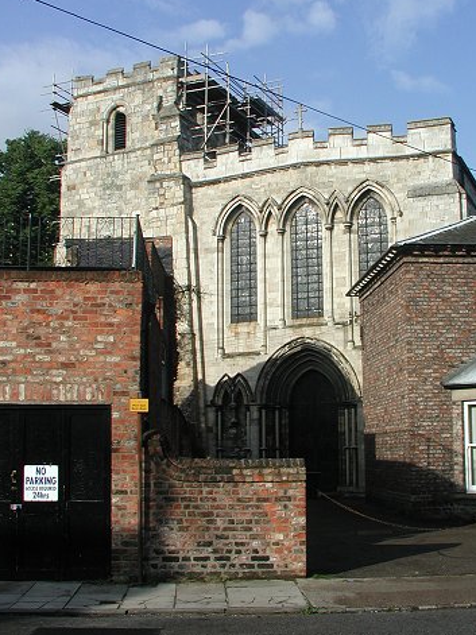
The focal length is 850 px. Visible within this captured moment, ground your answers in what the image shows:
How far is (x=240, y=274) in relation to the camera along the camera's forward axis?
1215 inches

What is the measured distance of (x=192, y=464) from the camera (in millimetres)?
11184

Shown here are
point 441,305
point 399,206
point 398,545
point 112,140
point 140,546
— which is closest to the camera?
point 140,546

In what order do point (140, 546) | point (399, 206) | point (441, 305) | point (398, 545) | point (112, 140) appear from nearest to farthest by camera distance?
point (140, 546) → point (398, 545) → point (441, 305) → point (399, 206) → point (112, 140)

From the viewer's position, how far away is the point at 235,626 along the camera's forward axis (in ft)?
29.1

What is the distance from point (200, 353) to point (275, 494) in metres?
19.7

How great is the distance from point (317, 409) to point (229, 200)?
27.0ft

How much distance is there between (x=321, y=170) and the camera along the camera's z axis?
29.7m

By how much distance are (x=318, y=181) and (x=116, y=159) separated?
34.9 ft

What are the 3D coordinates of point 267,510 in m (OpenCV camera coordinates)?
(0.39, 2.52, 11.15)

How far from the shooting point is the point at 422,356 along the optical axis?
19.4 metres

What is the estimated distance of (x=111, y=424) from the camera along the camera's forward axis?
11160 mm

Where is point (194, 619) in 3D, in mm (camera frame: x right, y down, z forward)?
(-462, 3247, 9239)

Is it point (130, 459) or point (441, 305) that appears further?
point (441, 305)

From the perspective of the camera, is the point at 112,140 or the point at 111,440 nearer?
the point at 111,440

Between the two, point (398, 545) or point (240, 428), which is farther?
point (240, 428)

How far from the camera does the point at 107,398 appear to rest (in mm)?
11154

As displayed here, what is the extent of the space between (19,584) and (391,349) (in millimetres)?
12420

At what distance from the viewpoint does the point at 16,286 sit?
11.3m

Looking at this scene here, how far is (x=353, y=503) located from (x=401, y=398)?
573cm

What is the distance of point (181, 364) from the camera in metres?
30.5

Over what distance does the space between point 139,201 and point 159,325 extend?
61.7 ft

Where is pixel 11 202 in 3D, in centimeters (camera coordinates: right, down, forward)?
(-1129, -572, 4266)
